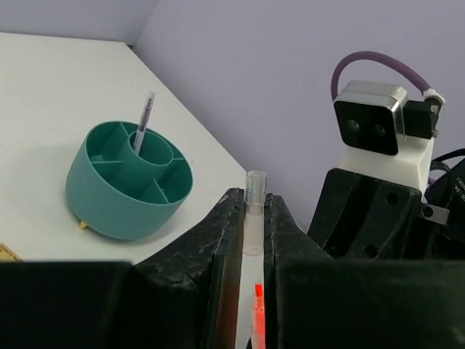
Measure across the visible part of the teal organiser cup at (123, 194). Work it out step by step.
Physical size ≈ 14.3 cm
Edge pixels: (107, 235), (149, 131)
Size in the image = √((149 - 107)² + (235 - 131)²) = 112 px
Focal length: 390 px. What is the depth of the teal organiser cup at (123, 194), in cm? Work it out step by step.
Distance = focal length × physical size / size in the image = 390 × 14.3 / 112 = 49.8 cm
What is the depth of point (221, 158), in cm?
80.3
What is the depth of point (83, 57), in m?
0.755
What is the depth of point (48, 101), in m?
0.605
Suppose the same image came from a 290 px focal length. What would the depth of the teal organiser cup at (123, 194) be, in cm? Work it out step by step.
Distance = focal length × physical size / size in the image = 290 × 14.3 / 112 = 37.0 cm
